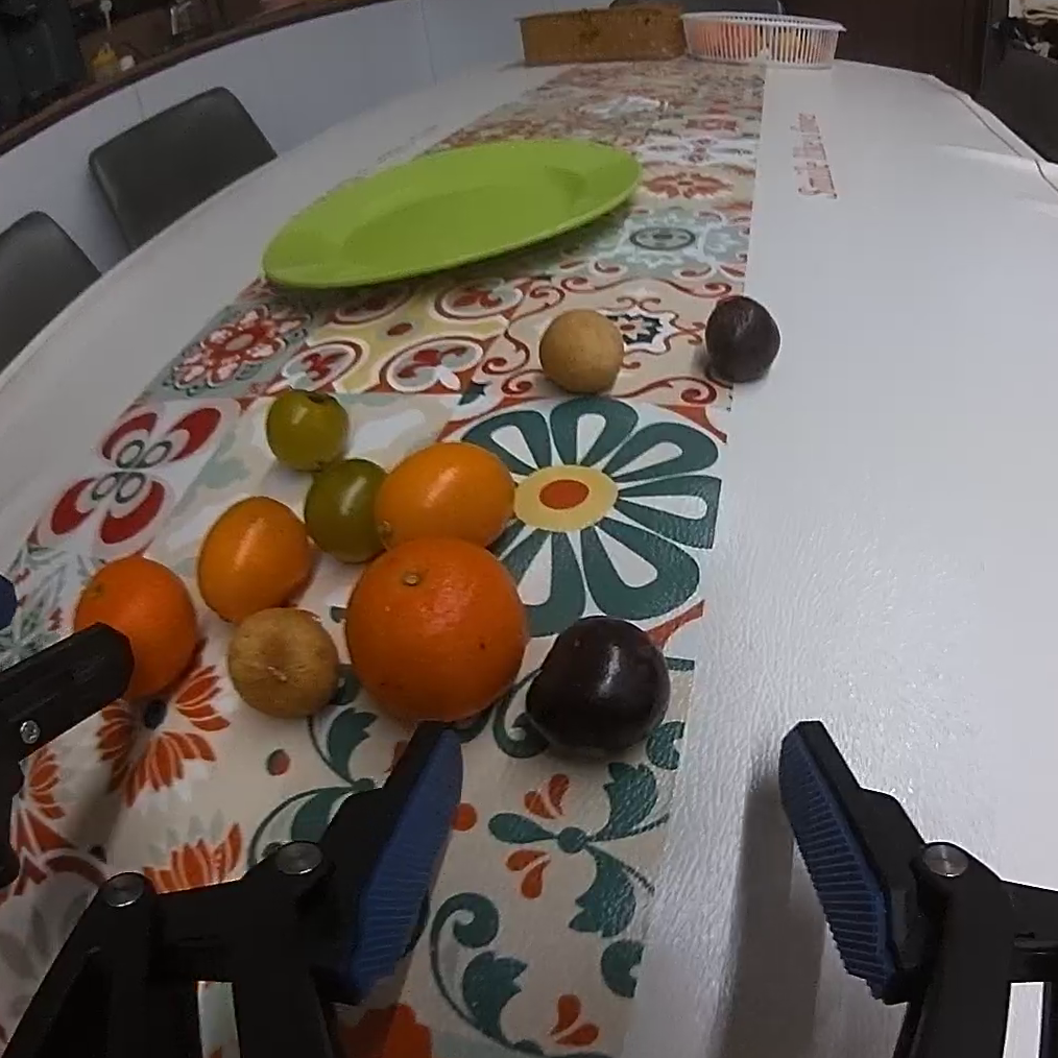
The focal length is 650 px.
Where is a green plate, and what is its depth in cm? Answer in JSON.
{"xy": [463, 205], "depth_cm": 34.1}
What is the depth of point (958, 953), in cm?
5.6
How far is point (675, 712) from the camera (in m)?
0.139
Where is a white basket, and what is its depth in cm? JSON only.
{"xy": [718, 35], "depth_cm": 73.4}
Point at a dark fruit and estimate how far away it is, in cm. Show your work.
Pixel: (602, 680)
Edges: (535, 678), (669, 691)
Size in pixels = √((669 - 535)² + (691 - 678)²) = 135 px
Actual size ≈ 2.7 cm
Depth = focal length × actual size / size in pixels = 650 × 2.7 / 135 = 13.0 cm
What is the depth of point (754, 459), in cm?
18.8
